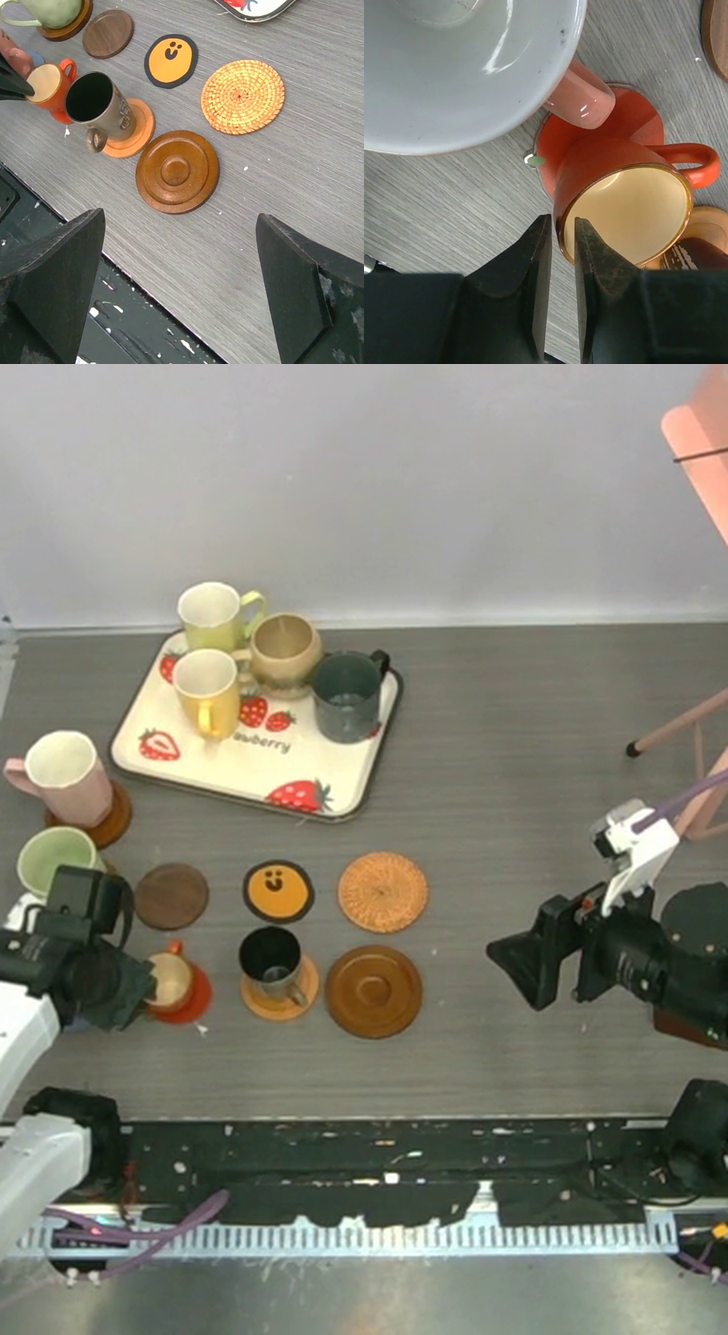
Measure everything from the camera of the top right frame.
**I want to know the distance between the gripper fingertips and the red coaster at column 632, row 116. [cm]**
7

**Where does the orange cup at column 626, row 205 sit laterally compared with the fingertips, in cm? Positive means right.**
3

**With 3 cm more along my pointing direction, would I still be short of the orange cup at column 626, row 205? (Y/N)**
N.

